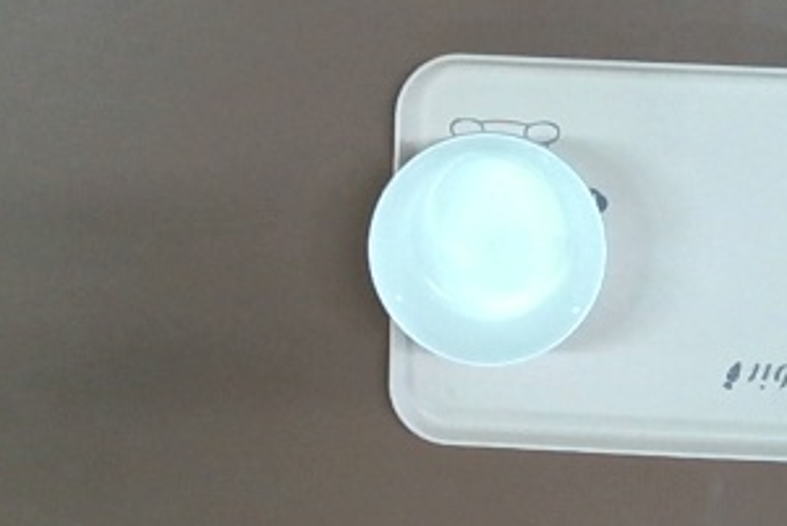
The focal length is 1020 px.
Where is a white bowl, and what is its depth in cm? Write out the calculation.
Location: (485, 244)
Endpoints: (369, 249), (605, 249)
Size in pixels = 605 - 369 = 236 px
Real size ≈ 11.9 cm
Distance from the camera = focal length · real size / size in pixels = 1020 · 11.9 / 236 = 51.4 cm
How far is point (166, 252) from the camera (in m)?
0.572
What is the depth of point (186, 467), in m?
0.591
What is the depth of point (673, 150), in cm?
55.2
